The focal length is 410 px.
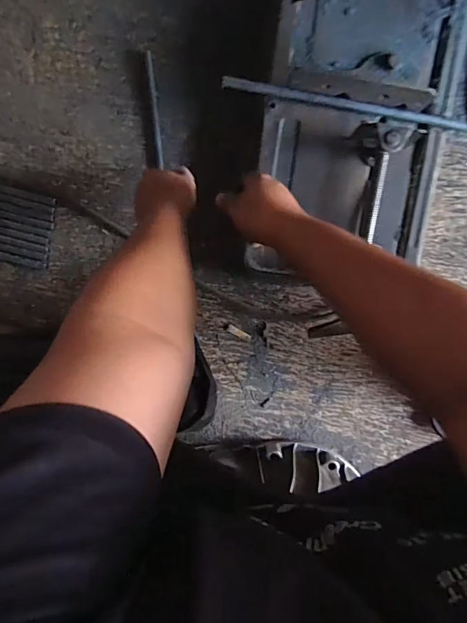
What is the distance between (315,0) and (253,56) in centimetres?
11.3

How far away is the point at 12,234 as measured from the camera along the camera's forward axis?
651 mm

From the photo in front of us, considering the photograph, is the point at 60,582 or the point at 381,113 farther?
the point at 381,113

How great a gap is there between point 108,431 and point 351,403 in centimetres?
54.7

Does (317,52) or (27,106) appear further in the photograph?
(27,106)

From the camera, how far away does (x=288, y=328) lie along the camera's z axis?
671mm

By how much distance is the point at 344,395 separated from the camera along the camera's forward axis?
2.234 ft

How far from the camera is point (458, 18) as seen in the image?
21.21 inches

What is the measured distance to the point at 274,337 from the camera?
0.67m

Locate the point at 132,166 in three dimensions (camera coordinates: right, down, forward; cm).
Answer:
(-15.3, -21.7, 63.8)

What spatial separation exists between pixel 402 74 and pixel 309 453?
0.56m

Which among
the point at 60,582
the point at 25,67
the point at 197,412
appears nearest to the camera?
the point at 60,582

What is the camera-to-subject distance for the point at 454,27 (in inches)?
21.41

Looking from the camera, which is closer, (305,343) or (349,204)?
(349,204)

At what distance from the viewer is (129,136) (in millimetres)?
632

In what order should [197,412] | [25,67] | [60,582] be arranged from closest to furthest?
1. [60,582]
2. [197,412]
3. [25,67]

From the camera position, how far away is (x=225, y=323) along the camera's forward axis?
67.1 cm

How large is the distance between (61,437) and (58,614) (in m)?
0.08

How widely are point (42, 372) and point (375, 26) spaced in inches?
23.38

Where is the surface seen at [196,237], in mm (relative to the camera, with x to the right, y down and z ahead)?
(-58, -113, 646)

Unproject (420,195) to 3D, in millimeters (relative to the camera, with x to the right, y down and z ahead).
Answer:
(259, -159, 573)

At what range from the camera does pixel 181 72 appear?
64.6 centimetres

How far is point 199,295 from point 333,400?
28.5 centimetres
